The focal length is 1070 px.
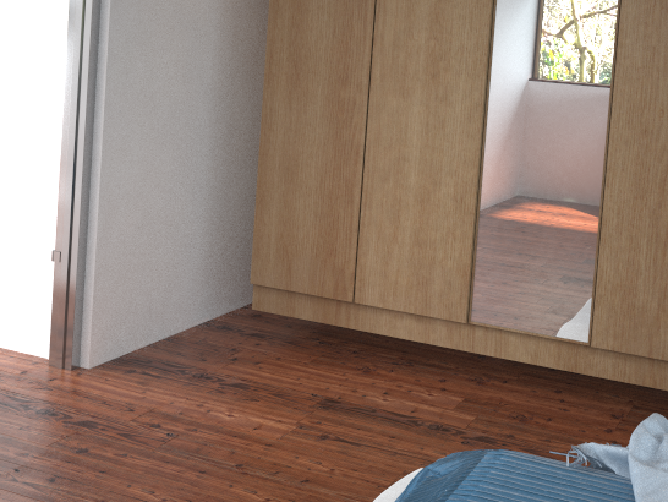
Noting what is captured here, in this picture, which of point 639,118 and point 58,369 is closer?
point 639,118

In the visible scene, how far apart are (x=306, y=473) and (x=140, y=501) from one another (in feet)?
1.53

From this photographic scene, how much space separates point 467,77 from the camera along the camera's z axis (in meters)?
3.64

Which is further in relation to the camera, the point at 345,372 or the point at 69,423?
the point at 345,372

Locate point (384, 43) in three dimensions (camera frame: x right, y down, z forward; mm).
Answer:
(180, -740, 3762)

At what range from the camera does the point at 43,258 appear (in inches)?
151

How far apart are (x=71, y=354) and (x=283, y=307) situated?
801 mm

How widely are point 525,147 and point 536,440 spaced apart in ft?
3.13

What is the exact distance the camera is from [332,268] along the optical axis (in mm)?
4000

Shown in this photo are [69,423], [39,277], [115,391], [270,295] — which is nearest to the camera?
[69,423]

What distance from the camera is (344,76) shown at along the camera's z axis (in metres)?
3.85

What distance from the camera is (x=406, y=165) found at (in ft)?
12.5

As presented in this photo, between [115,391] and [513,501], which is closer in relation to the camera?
[513,501]

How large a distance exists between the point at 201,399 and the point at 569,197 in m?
1.38

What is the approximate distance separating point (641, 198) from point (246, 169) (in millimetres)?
1758

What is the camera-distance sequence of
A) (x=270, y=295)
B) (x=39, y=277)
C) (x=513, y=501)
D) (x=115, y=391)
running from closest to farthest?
(x=513, y=501) < (x=115, y=391) < (x=39, y=277) < (x=270, y=295)

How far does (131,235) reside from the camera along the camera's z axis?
3895 mm

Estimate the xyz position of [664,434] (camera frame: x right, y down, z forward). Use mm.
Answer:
(724, 397, 2370)

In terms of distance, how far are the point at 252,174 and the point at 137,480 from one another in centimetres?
186

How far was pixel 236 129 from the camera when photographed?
14.5 ft

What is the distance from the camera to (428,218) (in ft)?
12.5

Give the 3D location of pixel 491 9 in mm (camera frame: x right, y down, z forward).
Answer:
(538, -825, 3568)

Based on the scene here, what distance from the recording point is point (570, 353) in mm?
3680
